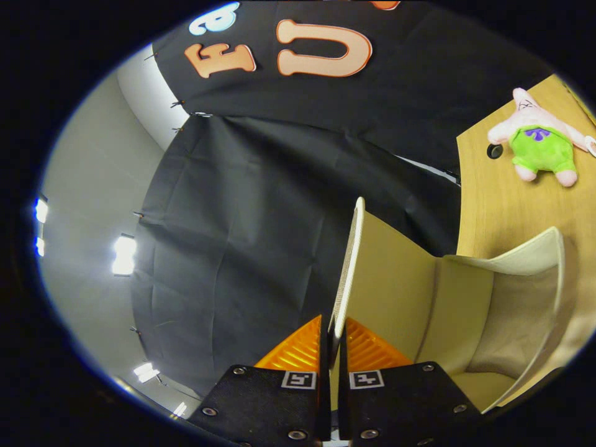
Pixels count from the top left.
[request] I'd like the distance from the camera to the surface at (325, 95). Tell me briefly.
[reply] Close to 685 mm.
[request] I'd like the distance from the camera to the storage box at (489, 310). Tell me briefly.
[reply] Close to 214 mm.
[request] I'd like the distance from the camera to the surface at (169, 220). Tell me briefly.
[reply] Close to 872 mm.
[request] I'd like the distance from the camera to the wooden table at (489, 205). Tell me briefly.
[reply] Close to 323 mm.
[request] I'd like the distance from the camera to the surface at (182, 320). Tell me briefly.
[reply] Close to 737 mm.
[request] I'd like the distance from the camera to the surface at (395, 358). Tell me briefly.
[reply] Close to 69 mm.
[request] distance from camera to the surface at (229, 319)? Tell me briefly.
[reply] Depth: 743 mm.
